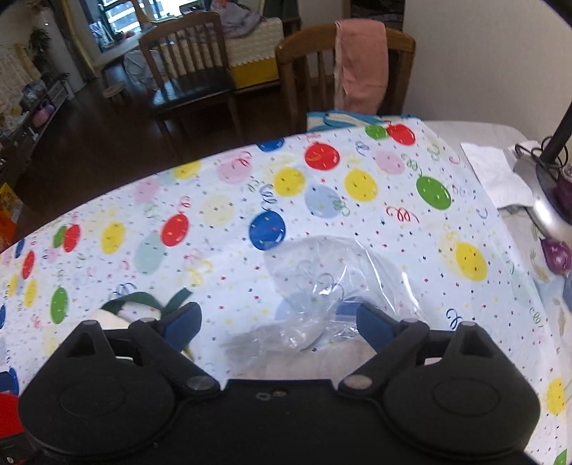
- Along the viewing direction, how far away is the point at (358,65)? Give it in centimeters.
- 62.0 centimetres.
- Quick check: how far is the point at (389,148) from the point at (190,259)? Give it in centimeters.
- I'd say 27.2 centimetres.
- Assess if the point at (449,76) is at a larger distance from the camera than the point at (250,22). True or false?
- False
